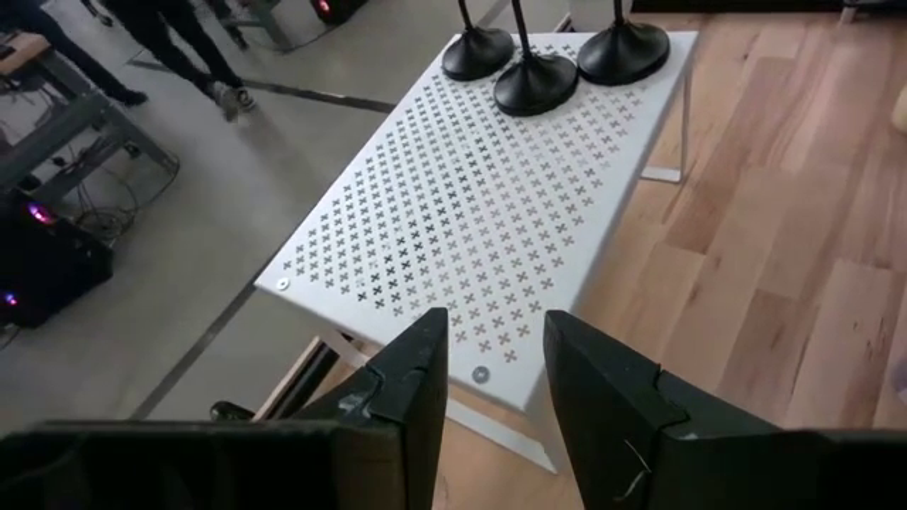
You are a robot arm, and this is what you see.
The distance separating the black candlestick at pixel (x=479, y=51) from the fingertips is 359 mm.
